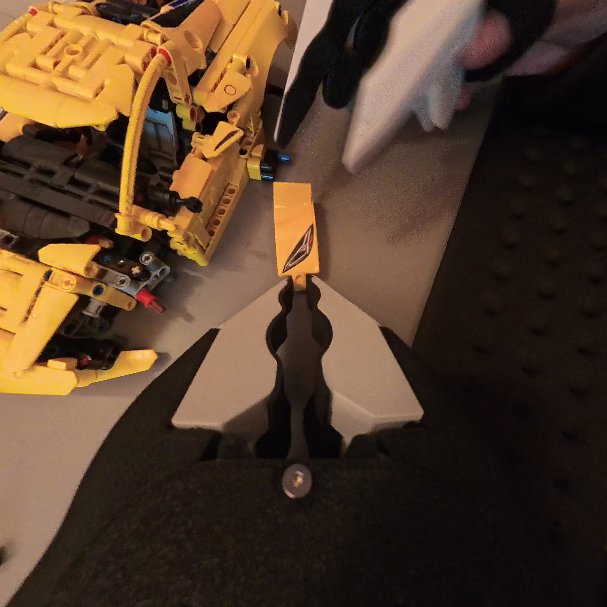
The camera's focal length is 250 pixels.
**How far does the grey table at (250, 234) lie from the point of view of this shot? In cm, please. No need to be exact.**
~16 cm

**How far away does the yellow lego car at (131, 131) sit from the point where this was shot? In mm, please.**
~104 mm

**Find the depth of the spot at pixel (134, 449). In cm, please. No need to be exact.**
~6 cm

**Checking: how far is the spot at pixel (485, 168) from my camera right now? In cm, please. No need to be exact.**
~17 cm

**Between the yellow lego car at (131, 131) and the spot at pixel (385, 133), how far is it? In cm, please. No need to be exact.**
~10 cm

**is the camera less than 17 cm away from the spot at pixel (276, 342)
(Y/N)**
Y

